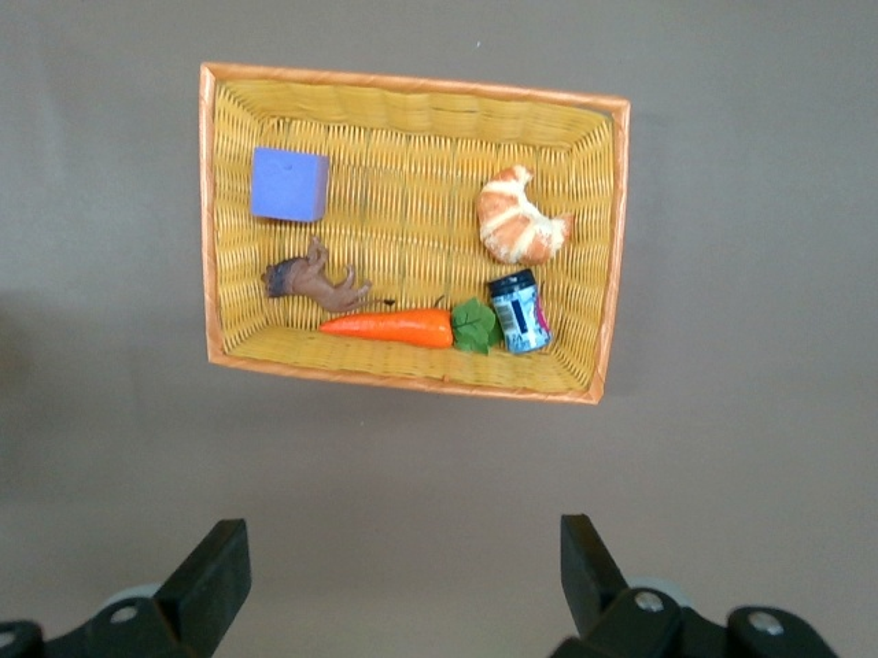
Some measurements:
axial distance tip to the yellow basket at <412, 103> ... 36cm
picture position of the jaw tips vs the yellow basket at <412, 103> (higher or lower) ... lower
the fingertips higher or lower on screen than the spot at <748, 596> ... higher
